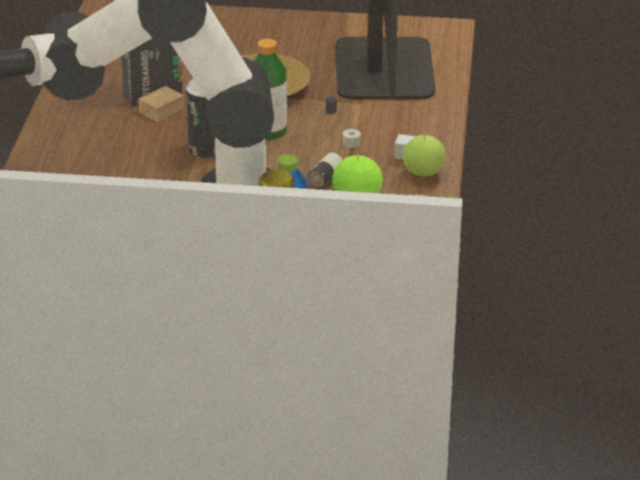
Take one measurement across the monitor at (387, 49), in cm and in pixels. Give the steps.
Physical size: about 16.9 cm
Opposite edges: (335, 49), (430, 49)
Apparent size = 430 - 335 = 95 px
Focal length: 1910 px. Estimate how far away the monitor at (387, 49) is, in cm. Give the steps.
Depth = focal length * physical size / apparent size = 1910 * 16.9 / 95 = 339.8 cm
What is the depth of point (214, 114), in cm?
283.7
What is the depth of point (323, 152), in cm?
311.6
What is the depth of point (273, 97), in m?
3.11
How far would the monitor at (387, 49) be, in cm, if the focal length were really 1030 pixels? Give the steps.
Depth = focal length * physical size / apparent size = 1030 * 16.9 / 95 = 183.2 cm
